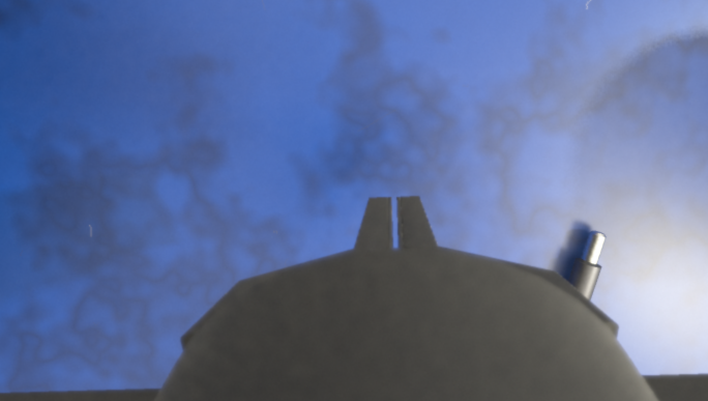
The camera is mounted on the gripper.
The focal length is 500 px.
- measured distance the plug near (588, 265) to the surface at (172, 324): 0.141 m
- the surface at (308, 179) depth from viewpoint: 0.163 m
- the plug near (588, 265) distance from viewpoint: 0.161 m
